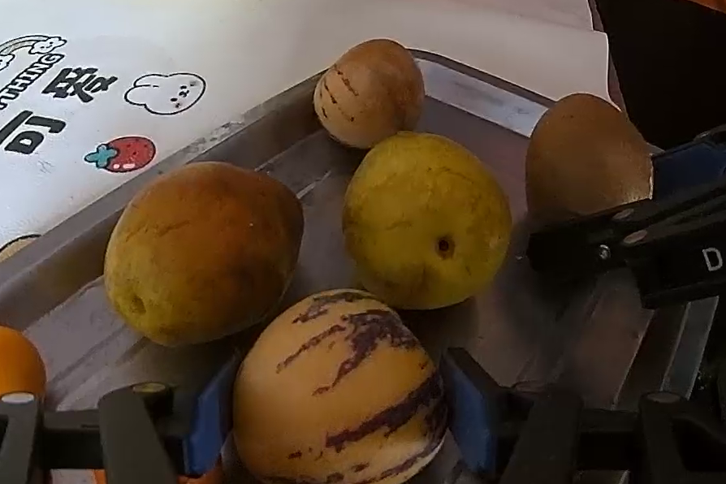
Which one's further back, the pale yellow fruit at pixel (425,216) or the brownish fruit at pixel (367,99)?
brownish fruit
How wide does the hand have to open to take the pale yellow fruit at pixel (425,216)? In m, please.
0.051
